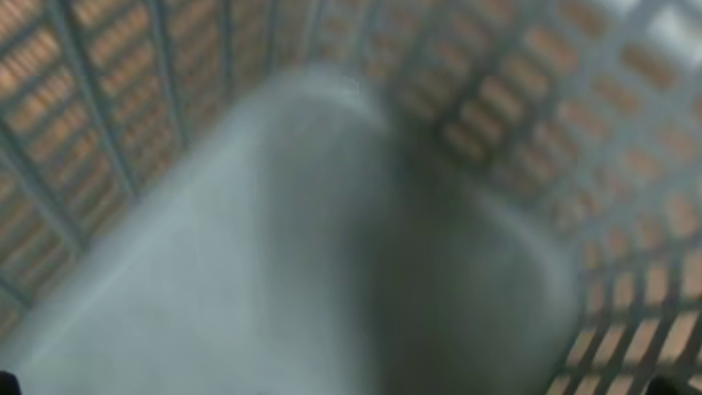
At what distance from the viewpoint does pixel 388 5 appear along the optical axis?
0.32 meters

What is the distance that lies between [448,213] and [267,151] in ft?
0.36

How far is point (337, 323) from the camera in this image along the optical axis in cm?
34.8

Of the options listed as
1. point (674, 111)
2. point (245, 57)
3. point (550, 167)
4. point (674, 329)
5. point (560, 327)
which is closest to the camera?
point (674, 111)

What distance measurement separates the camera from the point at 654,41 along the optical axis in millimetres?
249

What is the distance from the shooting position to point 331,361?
341 mm

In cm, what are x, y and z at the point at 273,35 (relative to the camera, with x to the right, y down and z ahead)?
(-4.0, -8.3, 32.9)

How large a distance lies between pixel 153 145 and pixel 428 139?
16.1 centimetres

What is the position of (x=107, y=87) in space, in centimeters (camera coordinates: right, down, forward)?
(-8.9, -4.0, 23.4)

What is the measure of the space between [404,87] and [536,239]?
11.7cm

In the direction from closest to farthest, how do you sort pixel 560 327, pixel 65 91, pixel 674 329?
pixel 65 91
pixel 674 329
pixel 560 327

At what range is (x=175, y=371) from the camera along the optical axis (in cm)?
32.2

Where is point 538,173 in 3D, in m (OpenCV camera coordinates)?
(0.099, -0.013, 0.350)

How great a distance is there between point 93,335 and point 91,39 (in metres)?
0.17

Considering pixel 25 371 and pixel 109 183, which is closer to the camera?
pixel 109 183

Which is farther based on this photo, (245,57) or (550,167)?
(550,167)

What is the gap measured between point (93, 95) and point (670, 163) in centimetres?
24.1

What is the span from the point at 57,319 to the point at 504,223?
0.25 metres

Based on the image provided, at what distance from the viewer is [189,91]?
29.4cm

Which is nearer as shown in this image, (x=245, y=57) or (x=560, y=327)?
(x=245, y=57)

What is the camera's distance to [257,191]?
14.18 inches

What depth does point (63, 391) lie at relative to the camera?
1.010 ft

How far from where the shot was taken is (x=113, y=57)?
0.23 m
